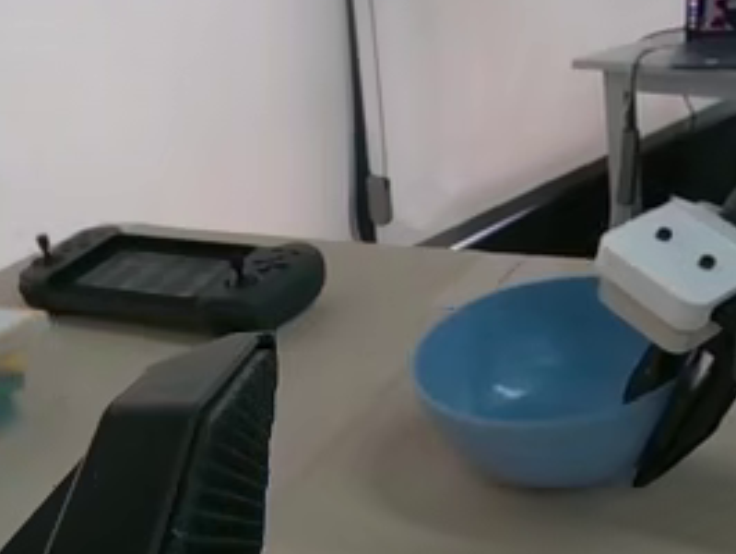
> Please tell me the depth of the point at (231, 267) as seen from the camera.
I'd say 70.5 cm.
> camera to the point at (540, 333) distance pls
About 56.0 cm from the camera.
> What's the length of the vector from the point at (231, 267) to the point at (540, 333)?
It comes to 23.0 cm.
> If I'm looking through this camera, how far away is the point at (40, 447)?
About 58.7 cm.
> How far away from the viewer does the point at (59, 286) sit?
The depth is 76.7 cm.
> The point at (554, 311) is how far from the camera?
Looks like 55.7 cm.
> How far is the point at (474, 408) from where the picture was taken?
It's 53.3 cm away.
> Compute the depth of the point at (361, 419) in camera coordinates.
I'd estimate 57.6 cm.
